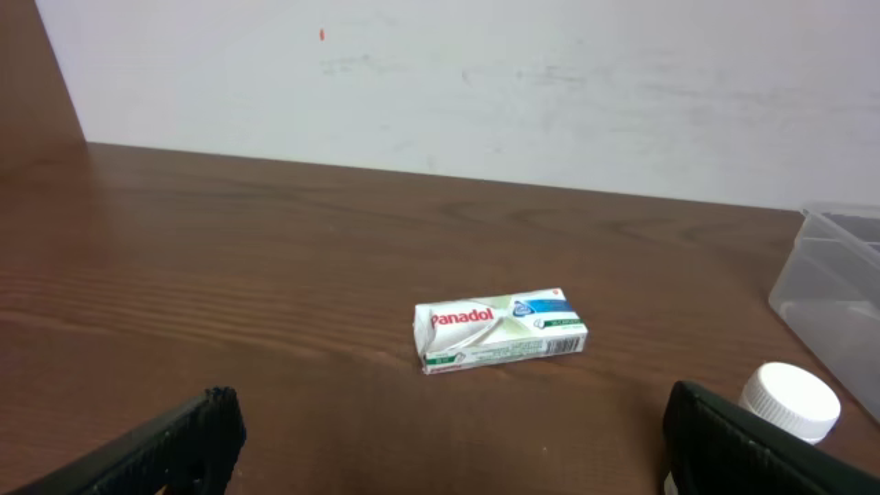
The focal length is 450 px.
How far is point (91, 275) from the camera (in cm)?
38.5
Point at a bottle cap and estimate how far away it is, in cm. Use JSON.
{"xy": [789, 398], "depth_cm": 17.7}
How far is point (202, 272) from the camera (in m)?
0.399
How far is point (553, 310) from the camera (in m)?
0.337
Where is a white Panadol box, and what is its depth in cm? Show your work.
Position in the image: (484, 330)
Opposite edges: (415, 340), (577, 317)
Size in pixels = √((577 − 415)² + (340 − 317)²) = 164 px
True size ≈ 12.1 cm
Depth = focal length × true size / size in pixels = 450 × 12.1 / 164 = 33.2 cm
